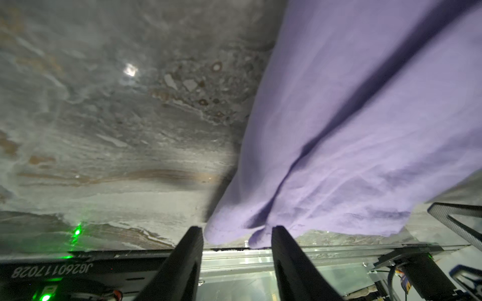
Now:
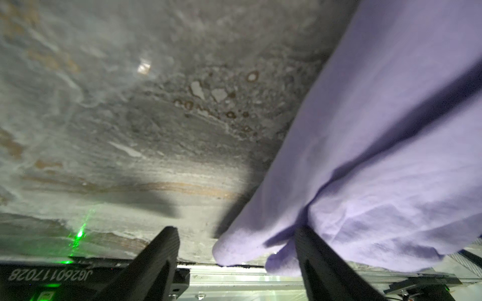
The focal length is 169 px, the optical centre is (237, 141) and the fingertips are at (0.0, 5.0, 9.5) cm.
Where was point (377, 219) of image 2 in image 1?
[348, 191]
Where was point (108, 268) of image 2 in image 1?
[106, 260]
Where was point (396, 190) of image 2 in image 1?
[359, 161]
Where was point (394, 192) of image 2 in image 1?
[358, 163]
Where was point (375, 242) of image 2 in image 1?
[350, 212]
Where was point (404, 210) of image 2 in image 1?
[371, 180]
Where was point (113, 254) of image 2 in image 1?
[111, 246]
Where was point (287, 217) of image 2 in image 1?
[264, 193]
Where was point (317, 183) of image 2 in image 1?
[288, 160]
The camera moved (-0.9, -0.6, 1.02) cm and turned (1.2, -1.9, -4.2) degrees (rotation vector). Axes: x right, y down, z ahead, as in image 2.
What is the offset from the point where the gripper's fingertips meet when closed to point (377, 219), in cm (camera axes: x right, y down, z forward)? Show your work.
In image 1: (348, 191)
Lens distortion: small
Corrected for the turn = (348, 191) rotated by (-1.2, 1.9, 4.2) degrees = (353, 205)
Shift in x = 353 − 377 = -24 px
Pixels from centre = 353 − 237 = 116 px
Depth = (focal length × move right − pixels from centre × move ahead) / shift = (169 × (-0.9) − 116 × 1.02) / (-24) = (-152.1 − 118.32) / (-24) = -270.42 / (-24) = 11.3 cm
Right of the camera ≈ 9.4 cm
Down from the camera ≈ 4.9 cm
From the fingertips = (right, down, depth) − fingertips = (9.4, 4.9, 11.3) − (0.0, 5.0, 9.5) = (9.4, -0.1, 1.8) cm
Would closing now pinch that exact spot? no
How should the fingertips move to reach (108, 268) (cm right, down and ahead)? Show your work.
In image 1: (106, 260)
Lens distortion: small
Corrected for the turn = (106, 260) rotated by (-1.2, 1.9, 4.2) degrees = (105, 253)
Shift in y = 253 − 268 = -15 px
Pixels from centre = 253 − 141 = 112 px
Depth = (focal length × move down − pixels from centre × move ahead) / shift = (169 × (-0.6) − 112 × 1.02) / (-15) = (-101.4 − 114.24) / (-15) = -215.64 / (-15) = 14.4 cm
Right of the camera ≈ -11.1 cm
Down from the camera ≈ 10.2 cm
From the fingertips = (right, down, depth) − fingertips = (-11.1, 10.2, 14.4) − (0.0, 5.0, 9.5) = (-11.1, 5.2, 4.9) cm
Would closing now pinch that exact spot? no
